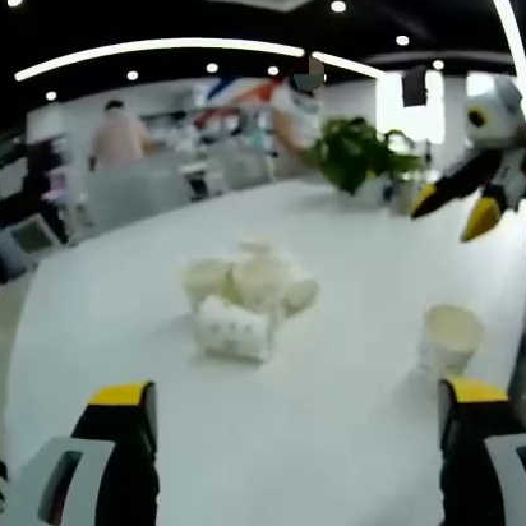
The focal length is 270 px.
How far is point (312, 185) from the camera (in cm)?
128.3
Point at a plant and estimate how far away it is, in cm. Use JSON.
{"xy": [353, 152], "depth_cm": 73.8}
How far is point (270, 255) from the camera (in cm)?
46.1
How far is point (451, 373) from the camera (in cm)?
22.9
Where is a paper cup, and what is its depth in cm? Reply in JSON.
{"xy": [204, 278], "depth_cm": 36.2}
